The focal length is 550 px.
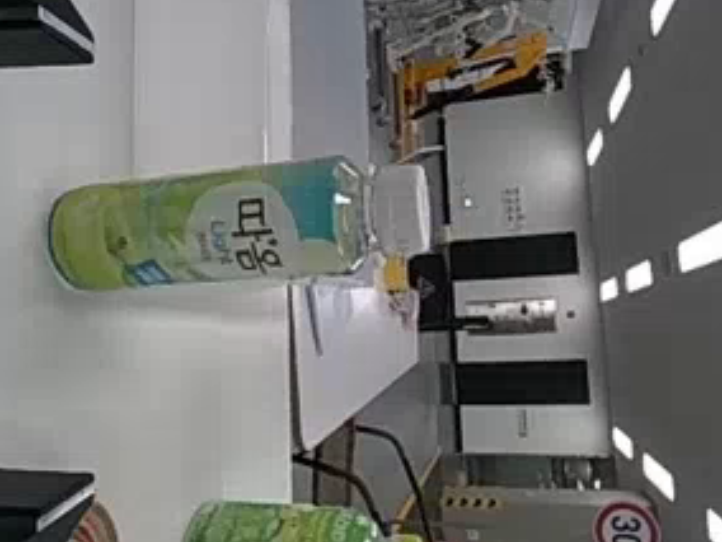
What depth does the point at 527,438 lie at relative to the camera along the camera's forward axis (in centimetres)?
696.1

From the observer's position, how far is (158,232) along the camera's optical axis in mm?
236

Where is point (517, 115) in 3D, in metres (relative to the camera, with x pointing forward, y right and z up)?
(7.058, 2.005, 1.996)

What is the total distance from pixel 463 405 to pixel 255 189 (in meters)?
7.113

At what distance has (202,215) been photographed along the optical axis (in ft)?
0.751

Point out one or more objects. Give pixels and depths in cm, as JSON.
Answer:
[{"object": "bottle", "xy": [209, 227], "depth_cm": 22.9}]

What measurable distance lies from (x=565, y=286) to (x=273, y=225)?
7.175 metres

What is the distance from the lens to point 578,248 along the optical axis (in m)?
6.824

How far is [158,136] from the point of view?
32.9 cm

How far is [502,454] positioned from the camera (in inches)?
274.57

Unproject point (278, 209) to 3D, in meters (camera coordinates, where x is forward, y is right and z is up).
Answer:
(0.222, -0.033, 0.025)

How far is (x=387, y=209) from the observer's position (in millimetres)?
229

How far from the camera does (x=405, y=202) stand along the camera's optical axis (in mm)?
229
